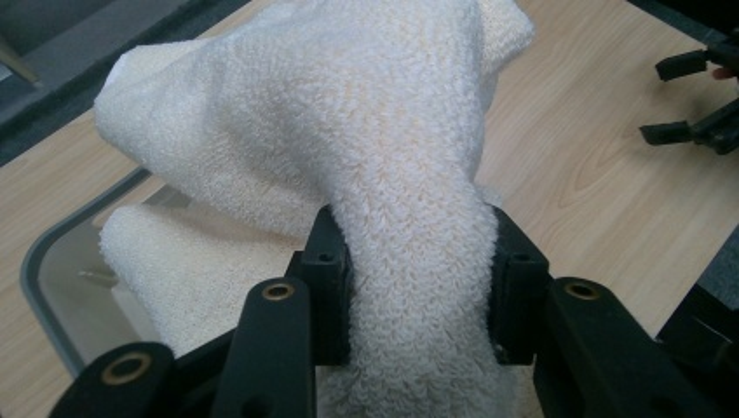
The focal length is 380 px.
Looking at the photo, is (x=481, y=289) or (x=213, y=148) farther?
(x=213, y=148)

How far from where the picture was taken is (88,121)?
442 mm

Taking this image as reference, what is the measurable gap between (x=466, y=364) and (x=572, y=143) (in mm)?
402

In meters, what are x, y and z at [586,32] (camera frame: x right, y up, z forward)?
(0.269, 0.220, 0.465)

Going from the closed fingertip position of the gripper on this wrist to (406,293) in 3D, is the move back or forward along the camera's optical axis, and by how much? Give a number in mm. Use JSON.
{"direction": "back", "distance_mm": 32}

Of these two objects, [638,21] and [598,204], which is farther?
[638,21]

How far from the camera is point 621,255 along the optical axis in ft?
1.200

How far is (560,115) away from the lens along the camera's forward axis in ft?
1.390

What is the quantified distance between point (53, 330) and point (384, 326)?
0.992 feet

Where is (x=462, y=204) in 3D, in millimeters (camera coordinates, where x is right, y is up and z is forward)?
(21, 1, 85)

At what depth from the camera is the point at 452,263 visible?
0.267ft

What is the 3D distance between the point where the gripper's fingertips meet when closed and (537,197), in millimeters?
321

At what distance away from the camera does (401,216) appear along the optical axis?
0.278 ft

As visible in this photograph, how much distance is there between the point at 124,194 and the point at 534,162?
394mm

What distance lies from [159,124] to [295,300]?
10.6 cm

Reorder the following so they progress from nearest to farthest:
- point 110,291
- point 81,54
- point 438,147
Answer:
point 438,147 < point 110,291 < point 81,54

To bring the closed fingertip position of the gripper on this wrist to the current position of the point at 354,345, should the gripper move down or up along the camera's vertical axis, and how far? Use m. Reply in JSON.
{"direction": "down", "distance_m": 0.022}

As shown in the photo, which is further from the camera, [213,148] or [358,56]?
[213,148]

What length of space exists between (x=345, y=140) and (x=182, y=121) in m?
0.078

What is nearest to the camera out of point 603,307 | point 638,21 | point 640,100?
point 603,307

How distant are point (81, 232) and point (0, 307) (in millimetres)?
148

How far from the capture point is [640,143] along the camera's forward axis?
0.409 meters

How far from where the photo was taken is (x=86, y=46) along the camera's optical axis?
4.284ft

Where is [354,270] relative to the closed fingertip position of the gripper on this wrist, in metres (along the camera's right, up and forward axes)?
(-0.013, -0.007, -0.027)

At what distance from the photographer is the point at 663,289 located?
0.353m

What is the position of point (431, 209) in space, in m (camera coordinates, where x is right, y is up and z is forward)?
(0.014, 0.000, 0.084)

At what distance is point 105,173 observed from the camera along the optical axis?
415 mm
